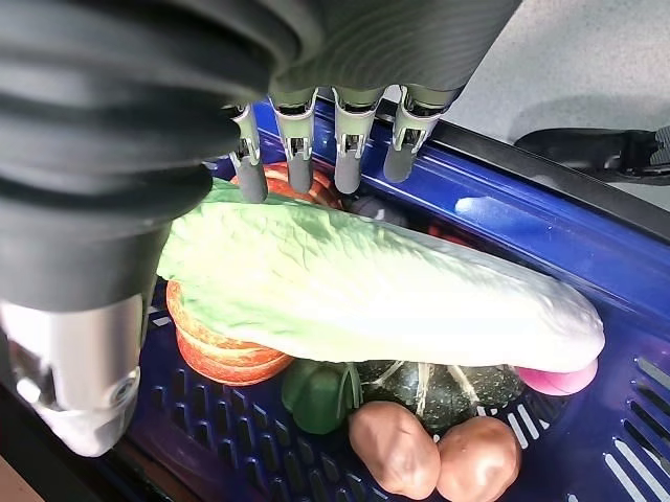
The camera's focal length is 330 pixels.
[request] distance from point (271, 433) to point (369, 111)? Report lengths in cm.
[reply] ~29.8 cm
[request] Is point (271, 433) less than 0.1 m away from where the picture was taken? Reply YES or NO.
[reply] NO
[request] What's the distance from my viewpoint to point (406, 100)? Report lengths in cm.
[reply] ~11.9 cm
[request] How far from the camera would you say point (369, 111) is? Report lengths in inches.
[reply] ~4.8 in
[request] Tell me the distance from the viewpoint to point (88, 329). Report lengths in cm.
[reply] ~6.0 cm
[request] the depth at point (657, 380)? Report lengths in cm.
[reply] ~24.0 cm
